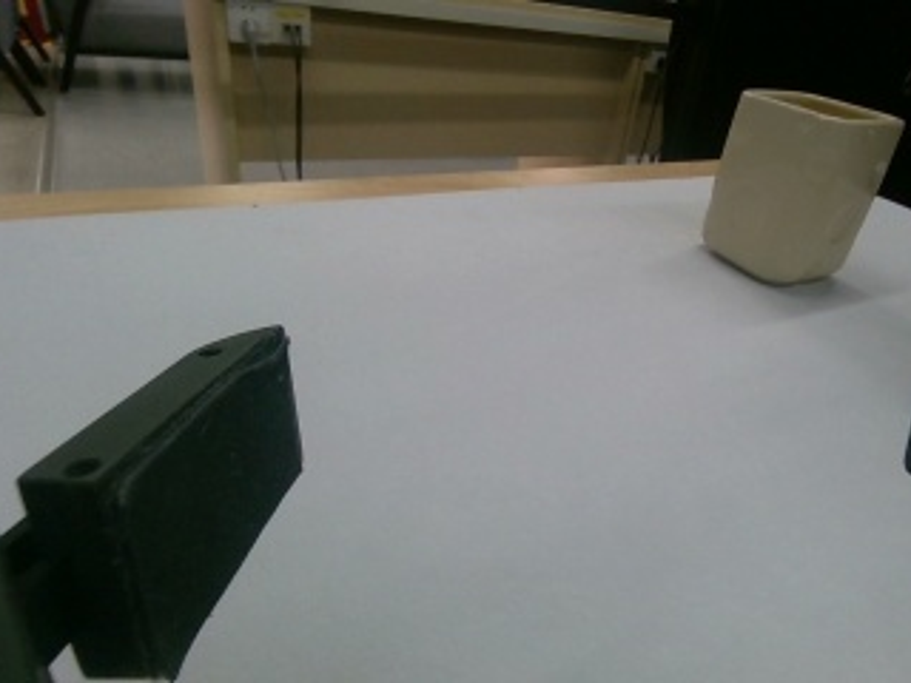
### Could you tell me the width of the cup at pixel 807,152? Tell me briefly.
9.6 cm wide.

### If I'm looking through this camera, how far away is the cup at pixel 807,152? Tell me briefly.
Looks like 35.5 cm.

